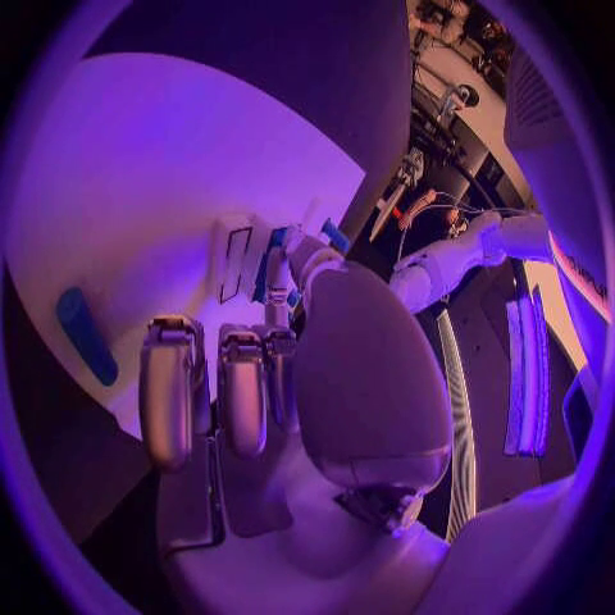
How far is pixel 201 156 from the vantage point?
0.066 meters

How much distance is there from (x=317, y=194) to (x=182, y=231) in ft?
0.495

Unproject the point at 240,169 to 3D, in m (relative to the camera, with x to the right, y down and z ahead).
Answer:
(-0.039, -0.068, 0.090)

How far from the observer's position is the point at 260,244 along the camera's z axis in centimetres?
12.7

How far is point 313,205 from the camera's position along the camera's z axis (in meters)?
0.193

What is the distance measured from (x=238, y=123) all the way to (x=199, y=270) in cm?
8.2

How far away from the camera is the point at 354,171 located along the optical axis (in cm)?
22.8

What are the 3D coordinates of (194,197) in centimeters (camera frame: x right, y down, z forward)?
(-6.0, -4.8, 7.6)

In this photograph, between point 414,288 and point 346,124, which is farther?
point 414,288

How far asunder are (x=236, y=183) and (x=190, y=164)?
0.034 metres

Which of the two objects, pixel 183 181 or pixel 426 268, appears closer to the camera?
pixel 183 181

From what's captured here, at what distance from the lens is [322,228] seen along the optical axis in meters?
0.243

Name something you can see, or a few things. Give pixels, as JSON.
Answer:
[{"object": "blue block", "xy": [82, 336]}]

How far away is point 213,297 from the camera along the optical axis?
14.1 cm

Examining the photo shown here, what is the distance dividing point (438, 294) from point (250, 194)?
410 mm

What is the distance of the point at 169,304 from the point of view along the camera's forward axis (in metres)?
0.101

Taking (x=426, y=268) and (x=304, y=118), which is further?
(x=426, y=268)

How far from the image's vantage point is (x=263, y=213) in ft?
0.433
